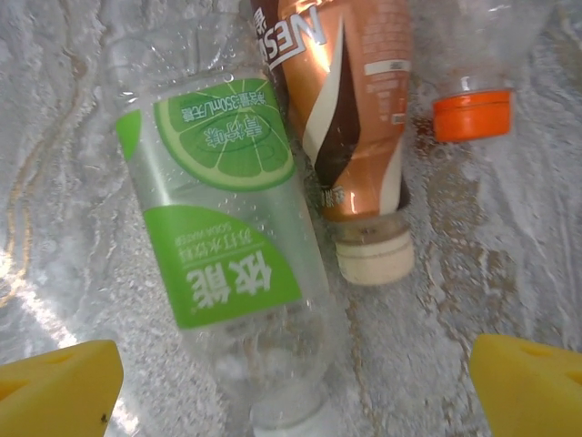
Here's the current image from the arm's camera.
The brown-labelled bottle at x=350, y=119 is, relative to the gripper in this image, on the right.
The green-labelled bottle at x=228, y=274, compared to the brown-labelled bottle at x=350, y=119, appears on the left side in the image.
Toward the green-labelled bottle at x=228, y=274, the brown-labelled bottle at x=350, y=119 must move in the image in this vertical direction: down.
